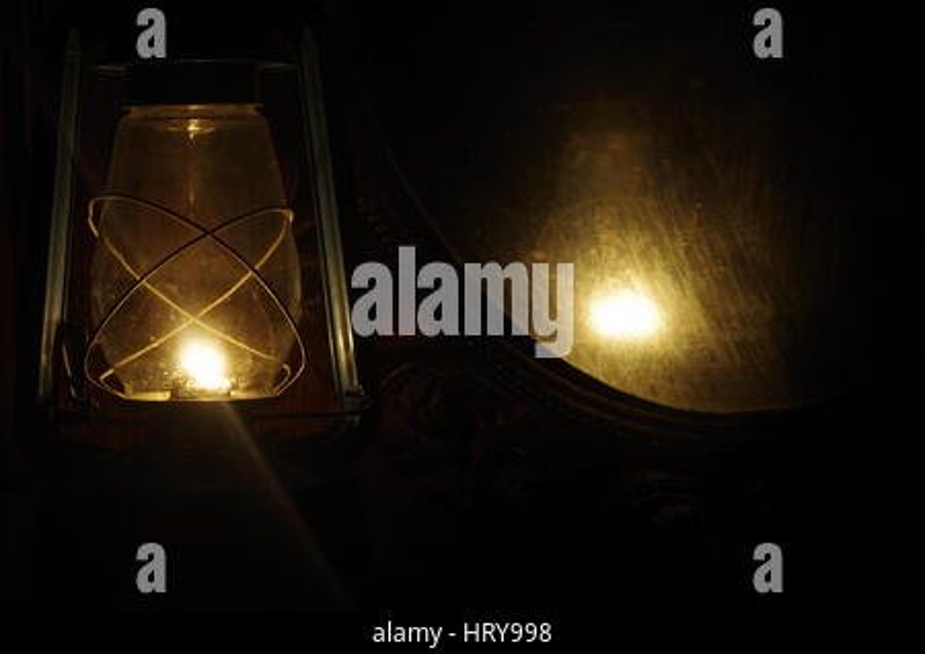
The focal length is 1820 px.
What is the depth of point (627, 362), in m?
0.88
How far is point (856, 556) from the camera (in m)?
0.89
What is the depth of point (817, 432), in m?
0.88
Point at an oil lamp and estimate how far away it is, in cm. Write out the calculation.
Pixel: (196, 243)
Endpoints: (183, 62), (208, 400)
Apparent size = √((208 − 183)² + (400 − 62)²) = 339 px
Physical size ≈ 15.5 cm
Distance = focal length × physical size ÷ apparent size = 1820 × 15.5 ÷ 339 = 83.2 cm
